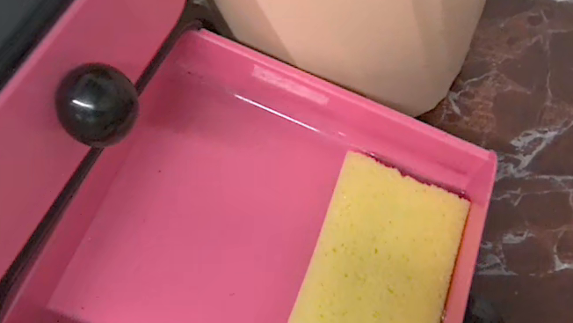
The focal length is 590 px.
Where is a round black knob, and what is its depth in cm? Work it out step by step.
Position in the image: (95, 90)
Endpoints: (56, 105), (137, 105)
Size in pixels = 137 − 56 = 81 px
Real size ≈ 2.9 cm
Depth = focal length × real size ÷ size in pixels = 590 × 2.9 ÷ 81 = 21.1 cm
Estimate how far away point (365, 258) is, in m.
0.293
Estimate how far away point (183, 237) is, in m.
0.300
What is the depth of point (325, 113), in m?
0.326
